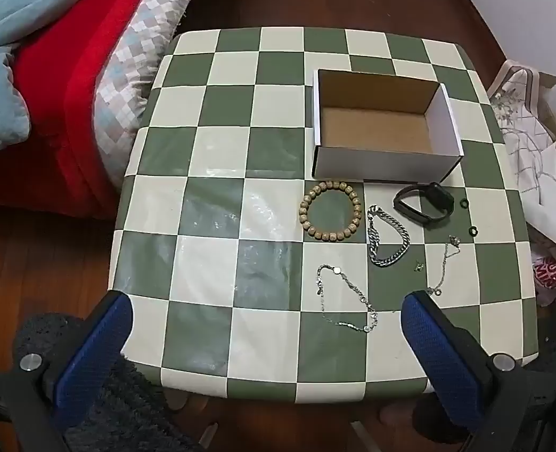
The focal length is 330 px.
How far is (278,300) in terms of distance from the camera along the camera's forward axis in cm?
36.2

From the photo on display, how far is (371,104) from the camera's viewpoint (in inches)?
16.94

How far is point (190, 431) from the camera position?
26.76 inches

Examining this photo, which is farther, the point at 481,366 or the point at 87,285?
the point at 87,285

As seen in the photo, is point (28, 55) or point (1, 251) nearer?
point (28, 55)

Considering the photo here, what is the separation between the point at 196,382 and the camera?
329 mm

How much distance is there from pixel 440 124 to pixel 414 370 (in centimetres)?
31.6

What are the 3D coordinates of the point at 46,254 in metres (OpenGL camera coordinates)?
(-0.730, -0.107, -0.841)

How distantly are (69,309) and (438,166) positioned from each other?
3.165 ft

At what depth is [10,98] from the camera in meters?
0.370

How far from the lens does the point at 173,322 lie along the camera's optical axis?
0.352 meters

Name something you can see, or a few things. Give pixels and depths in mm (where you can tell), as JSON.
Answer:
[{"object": "open white cardboard box", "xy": [385, 126], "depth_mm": 435}, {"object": "wooden bead bracelet", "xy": [330, 211]}, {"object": "thick silver chain bracelet", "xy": [388, 238]}, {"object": "thin silver chain", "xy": [345, 299]}, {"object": "black watch band", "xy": [424, 203]}, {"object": "checkered table", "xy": [210, 209], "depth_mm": 399}]

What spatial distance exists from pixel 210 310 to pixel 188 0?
0.719m

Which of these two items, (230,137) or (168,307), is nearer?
(168,307)

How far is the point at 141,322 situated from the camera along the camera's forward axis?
351mm

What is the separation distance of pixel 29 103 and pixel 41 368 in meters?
0.559

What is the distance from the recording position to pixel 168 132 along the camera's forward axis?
0.438 metres

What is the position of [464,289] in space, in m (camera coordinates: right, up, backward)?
(0.234, -0.084, -0.358)
